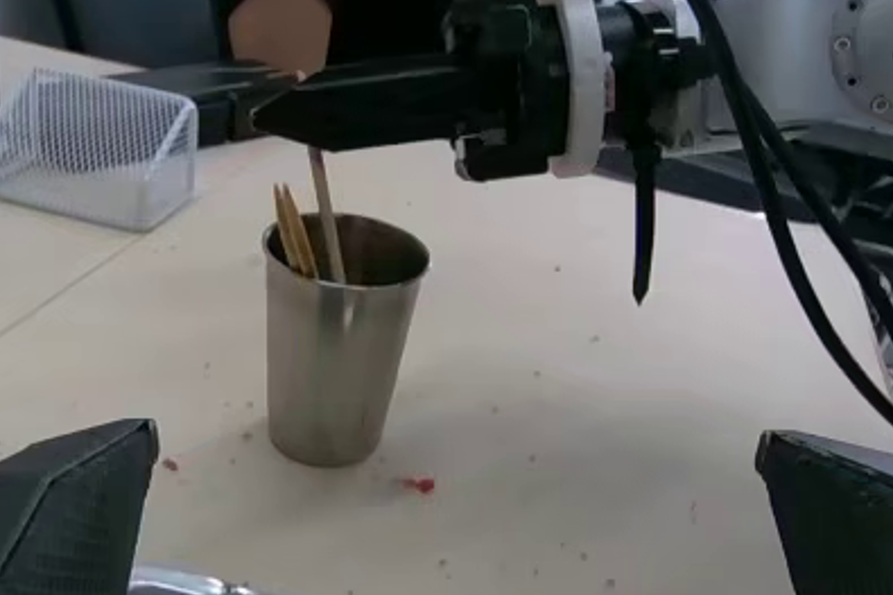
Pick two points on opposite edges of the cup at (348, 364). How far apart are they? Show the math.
Actual span ≈ 9.5 cm
Endpoints: (345, 213), (351, 464)
Apparent span = √((351 - 345)² + (464 - 213)²) = 251 px
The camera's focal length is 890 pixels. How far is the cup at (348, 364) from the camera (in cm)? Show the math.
Depth = focal length · actual span / apparent span = 890 · 9.5 / 251 = 33.7 cm
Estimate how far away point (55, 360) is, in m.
0.379
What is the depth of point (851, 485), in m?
0.083
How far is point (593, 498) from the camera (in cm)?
34.7
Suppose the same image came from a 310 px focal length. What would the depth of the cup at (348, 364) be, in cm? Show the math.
Depth = focal length · actual span / apparent span = 310 · 9.5 / 251 = 11.7 cm
